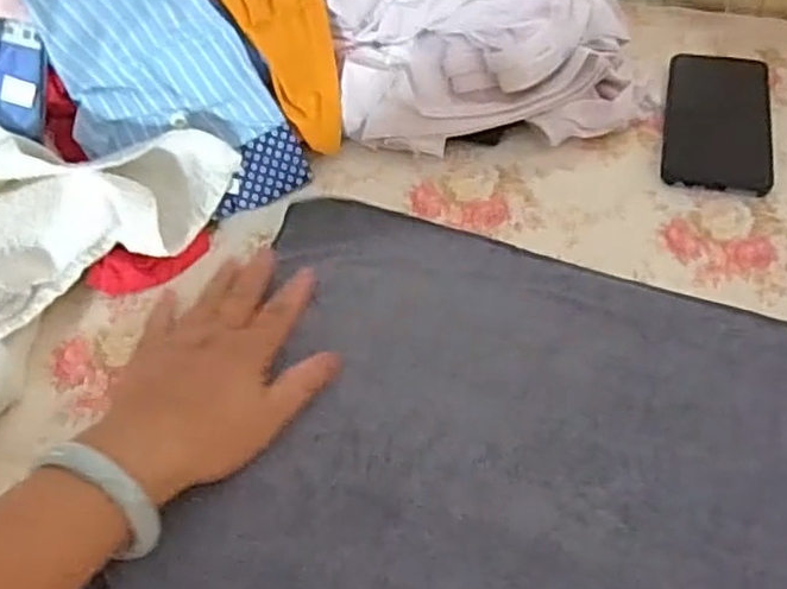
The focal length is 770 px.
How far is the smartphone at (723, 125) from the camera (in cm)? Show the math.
Edges: (715, 55), (715, 191)
Real size across the view ≈ 10.6 cm
Apparent size = 191 − 55 = 136 px
Distance = focal length × real size ÷ apparent size = 770 × 10.6 ÷ 136 = 60.0 cm
